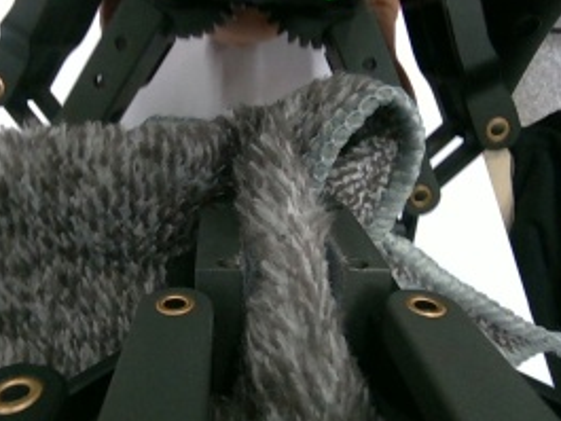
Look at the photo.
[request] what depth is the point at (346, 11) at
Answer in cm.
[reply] 10
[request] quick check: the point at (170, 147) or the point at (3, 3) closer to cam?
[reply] point at (170, 147)
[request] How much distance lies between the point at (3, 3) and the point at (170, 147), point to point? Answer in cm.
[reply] 16
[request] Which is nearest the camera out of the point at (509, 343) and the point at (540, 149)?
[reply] point at (509, 343)
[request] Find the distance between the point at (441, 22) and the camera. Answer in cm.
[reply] 10
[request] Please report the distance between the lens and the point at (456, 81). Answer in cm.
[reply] 11
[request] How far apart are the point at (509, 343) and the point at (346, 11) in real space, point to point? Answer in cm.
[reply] 8
